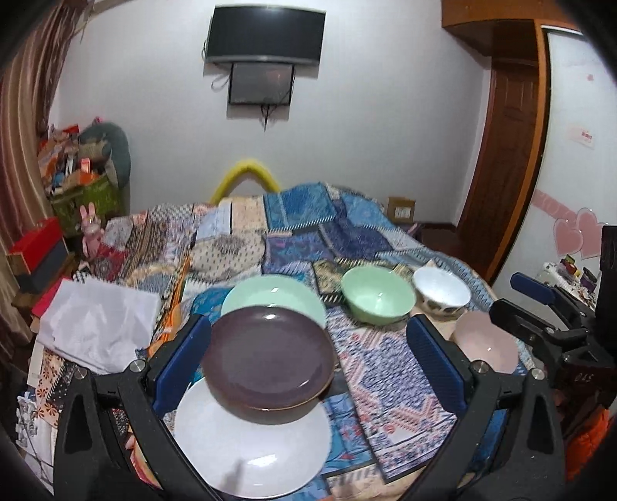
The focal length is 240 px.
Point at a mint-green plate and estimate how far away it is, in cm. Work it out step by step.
Pixel: (281, 291)
Edges: (230, 292), (323, 304)
Apparent span = √((323 − 230)² + (304 − 292)²) = 94 px
Physical span ≈ 17.5 cm
Distance from the camera = focal length × physical span ÷ apparent span = 240 × 17.5 ÷ 94 = 44.7 cm
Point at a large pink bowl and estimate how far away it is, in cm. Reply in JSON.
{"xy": [481, 340], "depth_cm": 36.0}
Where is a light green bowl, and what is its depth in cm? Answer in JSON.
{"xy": [378, 296], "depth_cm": 46.9}
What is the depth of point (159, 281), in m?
0.629
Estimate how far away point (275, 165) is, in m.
1.572
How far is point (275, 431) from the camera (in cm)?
23.6
